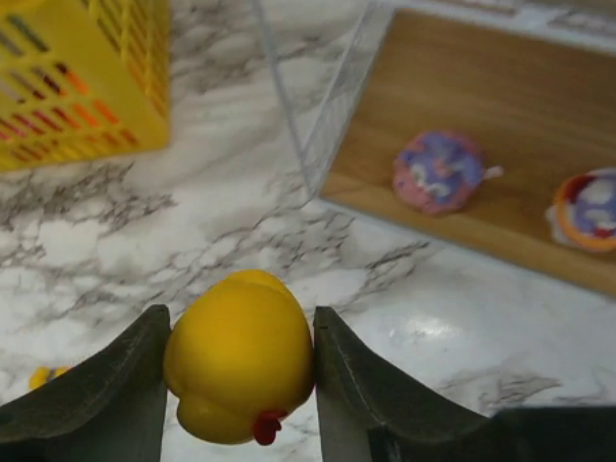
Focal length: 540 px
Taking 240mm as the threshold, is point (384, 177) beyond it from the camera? yes
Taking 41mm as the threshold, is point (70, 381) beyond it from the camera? yes
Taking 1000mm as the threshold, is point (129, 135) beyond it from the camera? no
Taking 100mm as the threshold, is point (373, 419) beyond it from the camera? no
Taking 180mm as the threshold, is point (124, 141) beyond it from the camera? yes
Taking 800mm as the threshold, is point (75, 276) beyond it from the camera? no
